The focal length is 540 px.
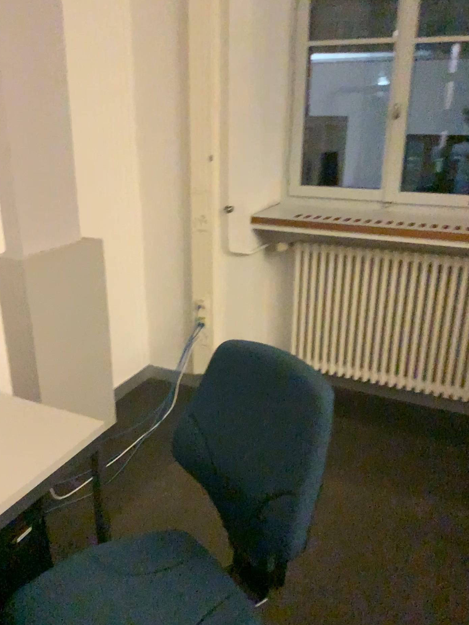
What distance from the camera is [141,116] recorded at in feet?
8.78

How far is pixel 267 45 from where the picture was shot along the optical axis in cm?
273

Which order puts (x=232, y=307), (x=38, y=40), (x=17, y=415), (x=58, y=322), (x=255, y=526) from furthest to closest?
(x=232, y=307), (x=58, y=322), (x=38, y=40), (x=17, y=415), (x=255, y=526)

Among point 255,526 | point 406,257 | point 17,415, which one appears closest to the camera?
point 255,526

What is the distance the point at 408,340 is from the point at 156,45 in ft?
6.40

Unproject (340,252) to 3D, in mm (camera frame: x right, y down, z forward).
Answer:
(560, -319, 2826)

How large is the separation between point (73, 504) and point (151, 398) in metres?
0.83

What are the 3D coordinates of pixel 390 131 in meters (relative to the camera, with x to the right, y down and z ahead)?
(0.80, -0.93, 2.72)

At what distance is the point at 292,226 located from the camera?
2.73 metres

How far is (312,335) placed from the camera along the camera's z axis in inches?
118

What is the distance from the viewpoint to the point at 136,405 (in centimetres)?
290

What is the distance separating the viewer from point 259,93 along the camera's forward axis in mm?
2717

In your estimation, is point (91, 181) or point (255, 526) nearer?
point (255, 526)

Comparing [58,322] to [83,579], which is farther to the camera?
[58,322]

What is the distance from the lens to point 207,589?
1.16 m

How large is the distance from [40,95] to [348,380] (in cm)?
208

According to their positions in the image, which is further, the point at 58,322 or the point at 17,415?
the point at 58,322

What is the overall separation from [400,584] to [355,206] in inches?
70.1

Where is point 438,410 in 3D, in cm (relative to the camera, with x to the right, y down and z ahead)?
(108, 52, 285)

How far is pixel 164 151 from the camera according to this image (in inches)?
107

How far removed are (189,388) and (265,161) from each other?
1288 mm

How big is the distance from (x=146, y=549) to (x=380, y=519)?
119cm

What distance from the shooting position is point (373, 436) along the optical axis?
266 cm
